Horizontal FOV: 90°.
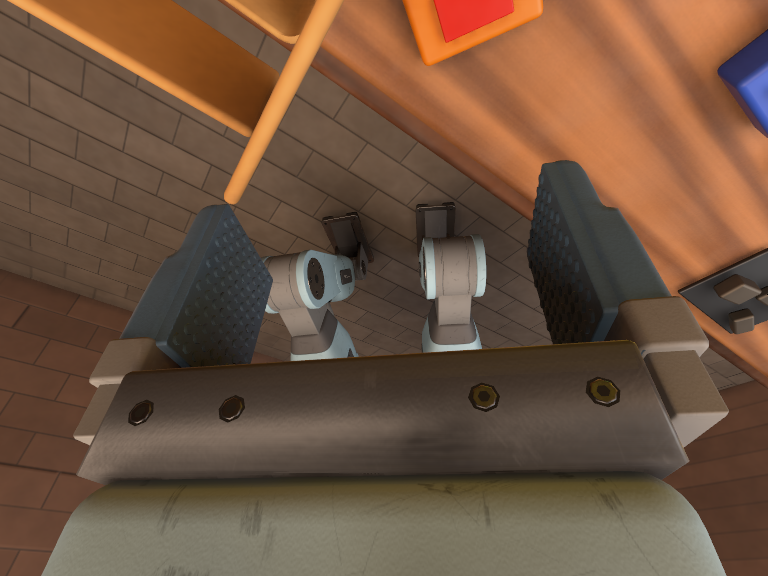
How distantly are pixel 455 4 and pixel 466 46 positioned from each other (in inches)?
0.94

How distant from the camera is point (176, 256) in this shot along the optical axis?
0.108m

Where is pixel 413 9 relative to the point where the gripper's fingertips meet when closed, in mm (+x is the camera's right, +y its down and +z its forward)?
(15, -133, 81)

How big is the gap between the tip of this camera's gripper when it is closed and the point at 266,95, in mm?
66

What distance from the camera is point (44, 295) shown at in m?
1.557

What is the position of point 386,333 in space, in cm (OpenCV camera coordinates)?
(1.2, 21.4, 181.2)

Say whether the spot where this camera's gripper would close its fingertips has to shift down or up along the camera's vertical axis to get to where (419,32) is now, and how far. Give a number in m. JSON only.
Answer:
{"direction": "up", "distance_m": 0.126}

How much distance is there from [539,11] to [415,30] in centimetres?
6.8

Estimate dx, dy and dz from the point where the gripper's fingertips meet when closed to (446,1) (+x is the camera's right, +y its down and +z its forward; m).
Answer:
(0.032, -0.133, 0.075)

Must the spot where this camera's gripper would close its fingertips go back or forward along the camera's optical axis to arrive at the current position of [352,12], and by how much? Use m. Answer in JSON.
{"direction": "forward", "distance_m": 0.095}

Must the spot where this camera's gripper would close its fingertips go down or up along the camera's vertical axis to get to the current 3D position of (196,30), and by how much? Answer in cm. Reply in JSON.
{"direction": "up", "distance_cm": 7.0}

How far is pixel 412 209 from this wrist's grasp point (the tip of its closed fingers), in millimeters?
1140

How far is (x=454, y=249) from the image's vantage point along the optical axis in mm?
757

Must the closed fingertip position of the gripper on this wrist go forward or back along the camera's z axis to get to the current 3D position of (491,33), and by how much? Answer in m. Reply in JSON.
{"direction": "forward", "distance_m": 0.089}

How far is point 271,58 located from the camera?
2.976 feet

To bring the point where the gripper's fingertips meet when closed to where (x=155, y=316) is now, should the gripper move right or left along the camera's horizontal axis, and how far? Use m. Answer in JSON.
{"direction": "left", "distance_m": 0.056}

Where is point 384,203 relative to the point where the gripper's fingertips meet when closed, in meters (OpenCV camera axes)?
(0.001, -0.249, 1.096)

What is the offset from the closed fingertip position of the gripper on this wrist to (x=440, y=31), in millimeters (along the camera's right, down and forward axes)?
(31, -126, 89)

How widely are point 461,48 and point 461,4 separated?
2.3 centimetres

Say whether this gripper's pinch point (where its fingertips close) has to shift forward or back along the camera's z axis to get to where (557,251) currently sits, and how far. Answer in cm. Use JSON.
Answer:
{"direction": "back", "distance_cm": 2.9}
